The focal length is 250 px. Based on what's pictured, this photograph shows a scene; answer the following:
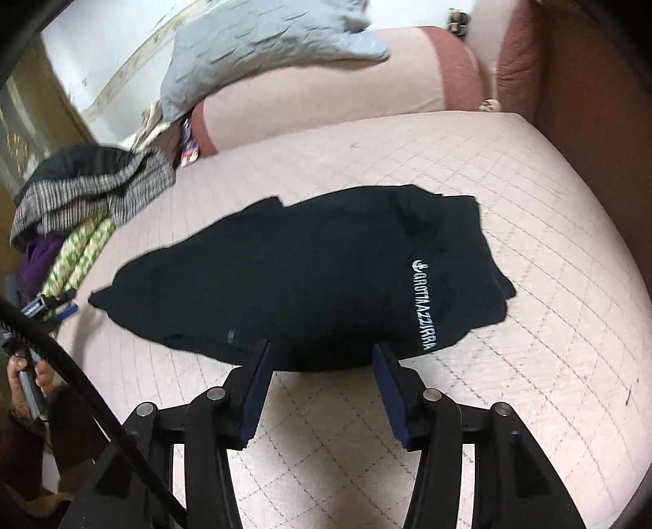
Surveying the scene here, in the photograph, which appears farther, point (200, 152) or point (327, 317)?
point (200, 152)

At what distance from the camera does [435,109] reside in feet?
1.409

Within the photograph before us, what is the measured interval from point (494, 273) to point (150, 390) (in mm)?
377

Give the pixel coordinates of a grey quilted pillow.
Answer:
(261,45)

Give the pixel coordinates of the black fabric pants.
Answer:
(302, 277)

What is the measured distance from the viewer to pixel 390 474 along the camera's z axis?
0.421ft

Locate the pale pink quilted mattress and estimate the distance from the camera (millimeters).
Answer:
[530,228], 201 millimeters

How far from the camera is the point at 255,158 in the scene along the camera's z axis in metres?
0.483

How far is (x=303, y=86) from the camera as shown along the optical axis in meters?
0.460

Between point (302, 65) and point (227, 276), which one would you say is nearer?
point (227, 276)

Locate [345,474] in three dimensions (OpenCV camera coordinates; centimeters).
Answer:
(1.6, 13.7, 13.7)

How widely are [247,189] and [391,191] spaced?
264mm

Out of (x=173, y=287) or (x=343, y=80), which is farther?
(x=343, y=80)

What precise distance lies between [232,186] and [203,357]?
330 millimetres

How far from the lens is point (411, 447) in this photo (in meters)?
0.063

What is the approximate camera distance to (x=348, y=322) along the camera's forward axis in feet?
0.601

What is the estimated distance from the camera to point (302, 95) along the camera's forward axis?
0.477 m

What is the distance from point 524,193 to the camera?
0.229m

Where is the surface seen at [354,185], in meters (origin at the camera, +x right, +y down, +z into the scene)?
(0.043, -0.128, 0.319)

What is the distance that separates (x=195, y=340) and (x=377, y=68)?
0.606 meters
